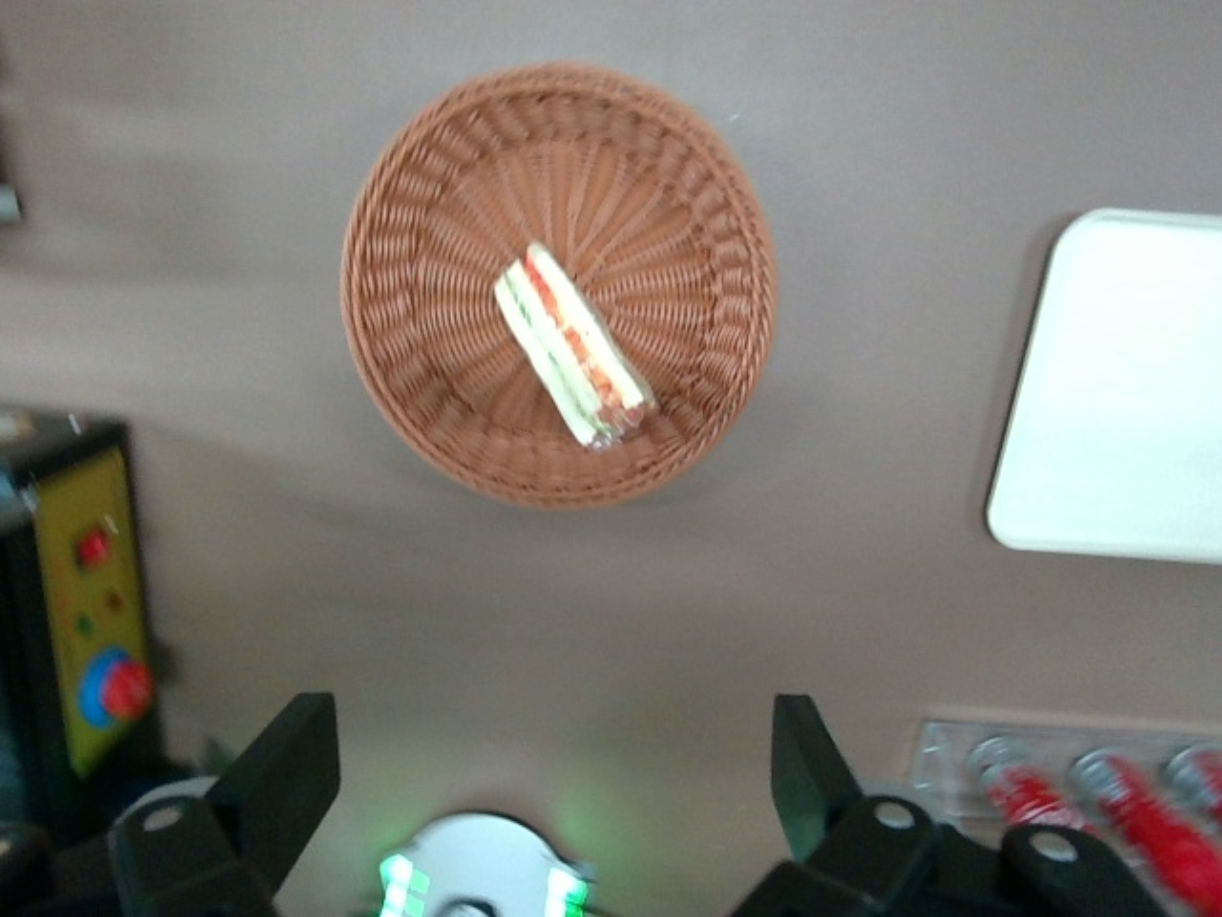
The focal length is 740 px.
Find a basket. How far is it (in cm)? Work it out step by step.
Pixel: (428, 190)
Opposite edges: (557, 65), (557, 507)
Apparent size = 507 - 65 = 442 px
Actual size ≈ 28.9 cm
Distance = focal length · actual size / apparent size = 740 · 28.9 / 442 = 48.4 cm
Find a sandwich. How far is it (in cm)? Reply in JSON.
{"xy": [573, 346], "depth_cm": 47.0}
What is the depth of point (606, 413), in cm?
44.9
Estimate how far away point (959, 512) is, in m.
0.608
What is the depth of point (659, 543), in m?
0.614
